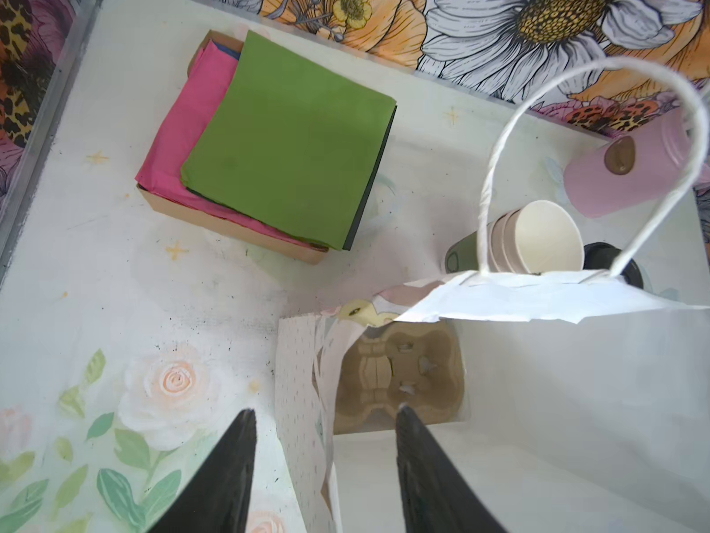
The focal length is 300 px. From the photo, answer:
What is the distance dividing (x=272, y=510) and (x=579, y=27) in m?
0.712

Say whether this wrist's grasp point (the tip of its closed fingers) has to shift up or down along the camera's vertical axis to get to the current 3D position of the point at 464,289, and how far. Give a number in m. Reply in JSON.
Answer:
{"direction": "up", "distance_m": 0.039}

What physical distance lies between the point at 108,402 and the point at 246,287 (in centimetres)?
17.2

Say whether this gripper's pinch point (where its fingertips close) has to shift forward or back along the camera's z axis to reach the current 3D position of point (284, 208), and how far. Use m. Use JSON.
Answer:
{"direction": "forward", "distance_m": 0.236}

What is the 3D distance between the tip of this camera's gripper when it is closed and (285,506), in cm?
30.8

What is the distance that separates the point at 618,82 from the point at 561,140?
0.104m

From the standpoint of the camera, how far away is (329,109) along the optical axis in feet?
1.179

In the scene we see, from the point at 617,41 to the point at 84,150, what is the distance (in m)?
0.741

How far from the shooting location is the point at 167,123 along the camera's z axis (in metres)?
0.299

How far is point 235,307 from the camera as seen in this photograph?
341mm

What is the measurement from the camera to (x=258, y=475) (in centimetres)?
32.1

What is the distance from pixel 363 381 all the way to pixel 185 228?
0.889 feet

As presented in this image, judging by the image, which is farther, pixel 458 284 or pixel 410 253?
pixel 410 253

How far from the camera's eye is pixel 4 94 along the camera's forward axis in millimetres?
291

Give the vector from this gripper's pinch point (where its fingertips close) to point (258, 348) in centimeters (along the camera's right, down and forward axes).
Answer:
(-10.5, 4.2, 24.7)

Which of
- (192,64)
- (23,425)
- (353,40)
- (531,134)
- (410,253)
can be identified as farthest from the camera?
(531,134)

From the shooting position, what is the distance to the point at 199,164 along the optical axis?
0.312 meters

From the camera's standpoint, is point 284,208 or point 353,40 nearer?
point 284,208

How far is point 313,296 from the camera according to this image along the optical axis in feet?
1.233

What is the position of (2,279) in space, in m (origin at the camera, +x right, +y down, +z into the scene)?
(-0.359, 0.013, 0.271)

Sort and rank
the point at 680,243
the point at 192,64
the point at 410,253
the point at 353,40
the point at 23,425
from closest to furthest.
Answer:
the point at 23,425 → the point at 192,64 → the point at 410,253 → the point at 353,40 → the point at 680,243

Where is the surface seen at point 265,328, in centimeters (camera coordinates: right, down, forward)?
(-10.8, 6.8, 34.9)

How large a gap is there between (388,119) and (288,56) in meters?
0.140

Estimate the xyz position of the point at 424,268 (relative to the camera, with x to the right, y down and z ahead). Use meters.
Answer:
(0.096, 0.001, 0.438)

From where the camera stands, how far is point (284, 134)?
0.345 metres

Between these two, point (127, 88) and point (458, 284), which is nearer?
point (458, 284)

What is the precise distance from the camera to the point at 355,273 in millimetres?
401
